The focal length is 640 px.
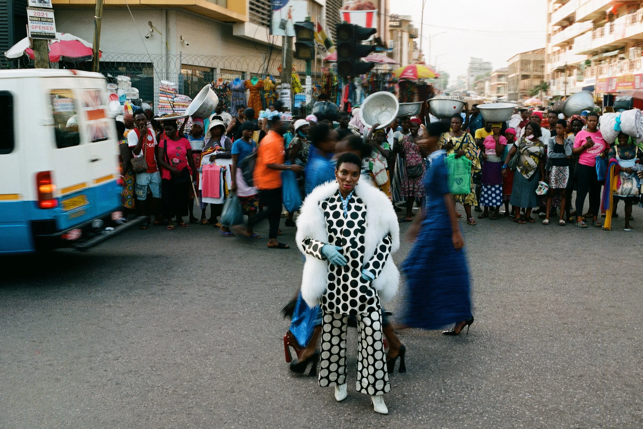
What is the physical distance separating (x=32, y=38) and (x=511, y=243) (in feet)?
23.8

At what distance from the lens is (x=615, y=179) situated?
9555 millimetres

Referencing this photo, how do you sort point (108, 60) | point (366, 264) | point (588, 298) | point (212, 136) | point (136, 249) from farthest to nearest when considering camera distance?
point (108, 60), point (212, 136), point (136, 249), point (588, 298), point (366, 264)

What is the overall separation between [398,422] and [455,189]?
246 inches

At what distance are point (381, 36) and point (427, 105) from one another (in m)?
46.4

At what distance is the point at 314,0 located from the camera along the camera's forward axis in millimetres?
30156

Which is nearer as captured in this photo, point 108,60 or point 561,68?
point 108,60

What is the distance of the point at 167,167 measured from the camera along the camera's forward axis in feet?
30.2

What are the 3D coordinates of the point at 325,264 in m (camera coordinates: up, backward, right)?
(-0.29, -3.74, 0.02)

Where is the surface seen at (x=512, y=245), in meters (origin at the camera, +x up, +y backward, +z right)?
(-0.41, -8.66, 2.57)

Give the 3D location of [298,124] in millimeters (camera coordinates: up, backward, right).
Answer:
(1298, -9328, -337)

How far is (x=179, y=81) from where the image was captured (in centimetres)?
1733

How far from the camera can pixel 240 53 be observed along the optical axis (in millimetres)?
23328

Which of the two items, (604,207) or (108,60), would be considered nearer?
(604,207)

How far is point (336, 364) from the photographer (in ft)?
12.4

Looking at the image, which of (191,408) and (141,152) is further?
(141,152)

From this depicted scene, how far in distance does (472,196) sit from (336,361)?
22.4 ft

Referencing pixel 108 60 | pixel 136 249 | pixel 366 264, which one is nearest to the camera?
pixel 366 264

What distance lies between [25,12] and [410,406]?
1770 cm

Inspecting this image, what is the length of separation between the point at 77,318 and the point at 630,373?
4.29 m

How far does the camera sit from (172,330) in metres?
5.16

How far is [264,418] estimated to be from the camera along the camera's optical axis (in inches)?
143

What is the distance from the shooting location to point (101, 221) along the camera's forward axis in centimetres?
704
